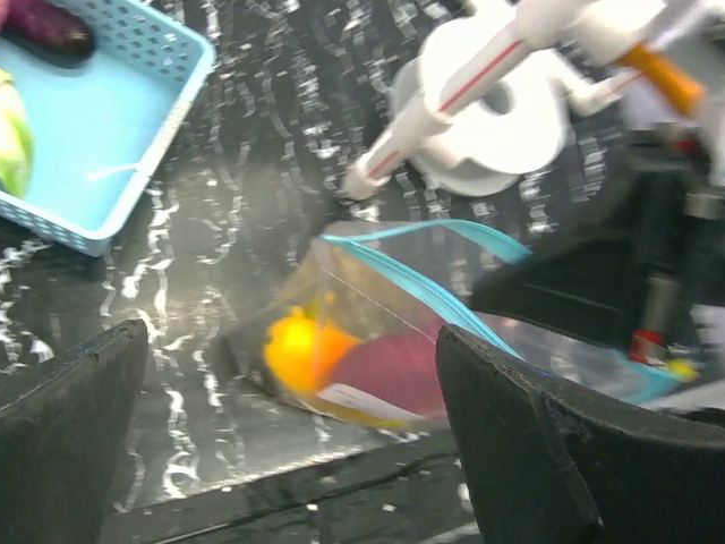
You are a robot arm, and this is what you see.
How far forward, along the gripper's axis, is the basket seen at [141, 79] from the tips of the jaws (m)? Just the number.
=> 0.380
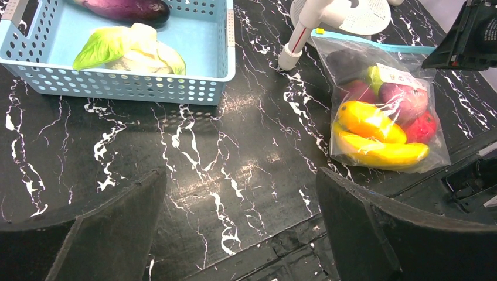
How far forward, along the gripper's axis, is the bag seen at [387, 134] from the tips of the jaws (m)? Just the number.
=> 0.180
